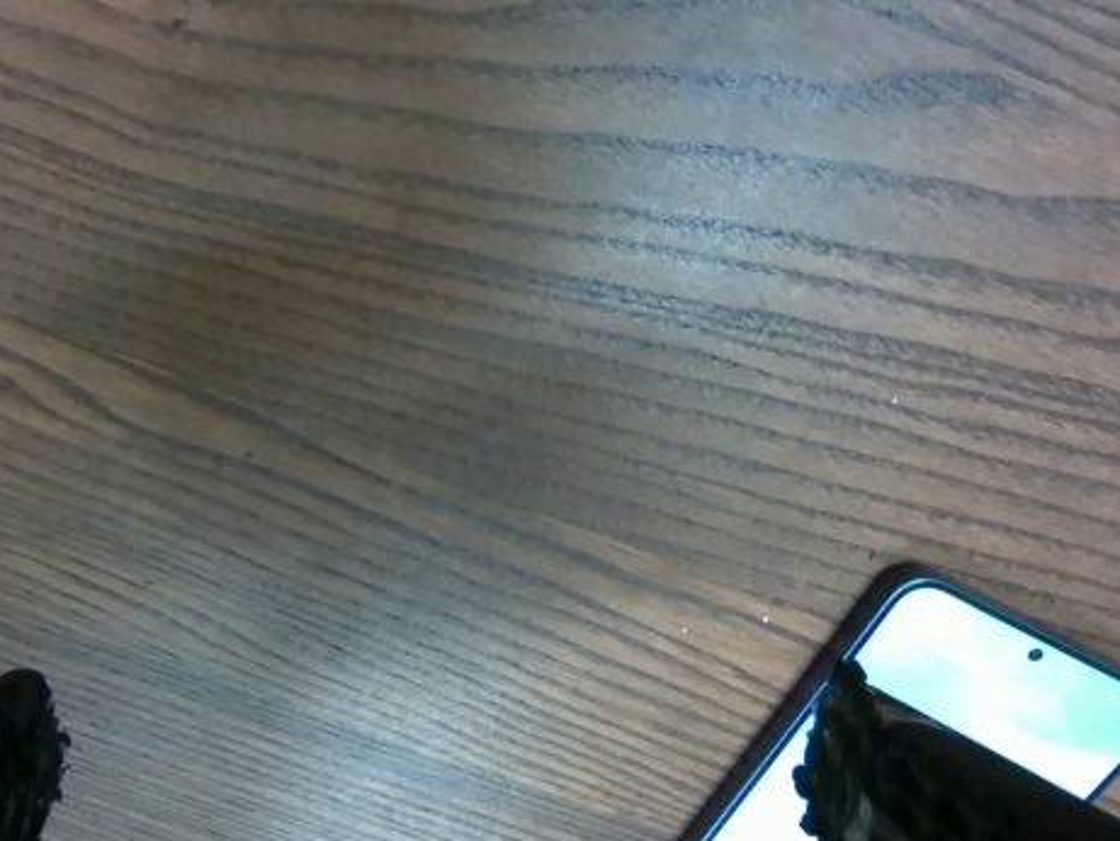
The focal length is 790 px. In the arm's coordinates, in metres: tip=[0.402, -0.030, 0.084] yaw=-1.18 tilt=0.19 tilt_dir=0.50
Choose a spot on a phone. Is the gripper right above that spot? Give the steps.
Phone: pixel (992, 706)
Spot straight below the gripper: (452, 482)
Error right in the image ≈ 0.128 m
Error up in the image ≈ -0.052 m
Image right, in the arm's axes = (cos(yaw), sin(yaw)) = (cos(-1.18), sin(-1.18)) = (0.381, -0.925)
Image up, in the arm's axes = (-sin(yaw), cos(yaw)) = (0.925, 0.381)
Move = error right · image right + error up · image up = 0.128 · (0.381, -0.925) + (-0.052) · (0.925, 0.381) = (0.001, -0.138) m
New position = tip + move = (0.402, -0.030) + (0.001, -0.138) = (0.403, -0.168) m
Distance to move = √(0.001² + (-0.138)²) = 0.138 m
Lined up (within 0.02 m)? 0.138 ≥ 0.02, so no
